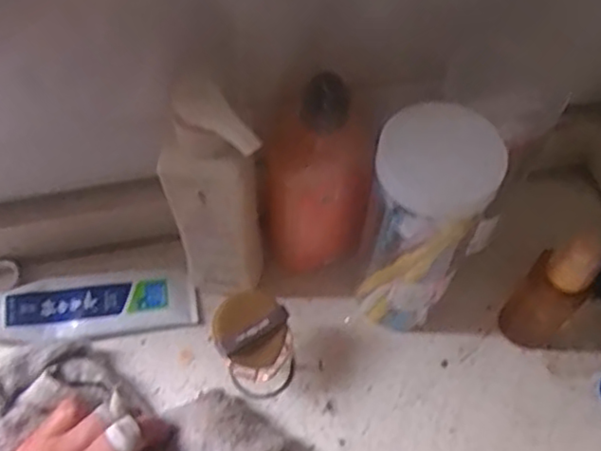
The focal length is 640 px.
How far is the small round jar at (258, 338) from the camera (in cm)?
46.9
